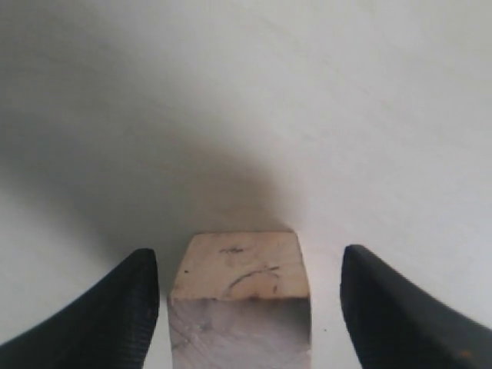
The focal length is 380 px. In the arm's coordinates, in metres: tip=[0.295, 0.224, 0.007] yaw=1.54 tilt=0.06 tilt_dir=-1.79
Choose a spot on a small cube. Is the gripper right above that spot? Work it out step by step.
Small cube: at (240, 288)
Where the gripper would land: (249, 276)
Gap right in the image ≈ -0.002 m
Gap up in the image ≈ 0.005 m (measured parallel to the ground, though from here the point appears below the landing spot)
Image right, in the arm's axes = (cos(yaw), sin(yaw)) = (cos(1.54), sin(1.54)) = (0.031, 1.000)
Image up, in the arm's axes = (-sin(yaw), cos(yaw)) = (-1.000, 0.031)
Move = gap right × image right + gap up × image up = -0.002 × (0.031, 1.000) + 0.005 × (-1.000, 0.031) = (-0.005, -0.002) m
Goal = tip + move = (0.295, 0.224) + (-0.005, -0.002) = (0.290, 0.222) m
Distance to move = √((-0.005)² + (-0.002)²) = 0.005 m
Lined up (within 0.02 m)? 0.005 < 0.02, so yes
